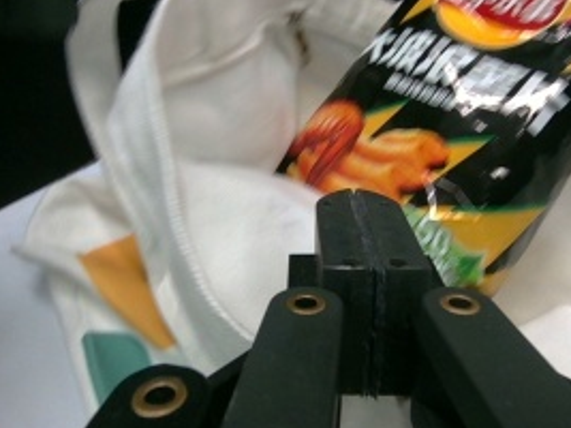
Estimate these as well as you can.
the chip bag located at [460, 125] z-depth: 195 mm.
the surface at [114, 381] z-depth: 240 mm.
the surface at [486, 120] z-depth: 191 mm.
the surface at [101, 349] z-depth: 256 mm.
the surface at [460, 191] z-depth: 193 mm.
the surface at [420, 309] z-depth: 70 mm.
